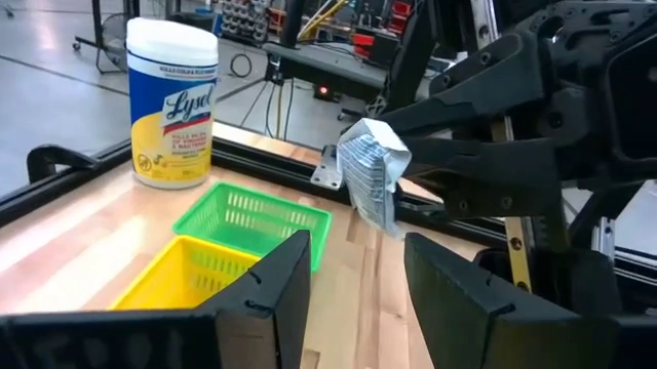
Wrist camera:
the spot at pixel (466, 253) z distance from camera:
0.517 m.
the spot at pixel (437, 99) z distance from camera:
0.130 m.
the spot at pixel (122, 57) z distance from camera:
3.454 m.
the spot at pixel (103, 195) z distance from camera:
0.433 m.
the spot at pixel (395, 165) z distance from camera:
0.104 m.
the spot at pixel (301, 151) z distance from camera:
0.688 m.
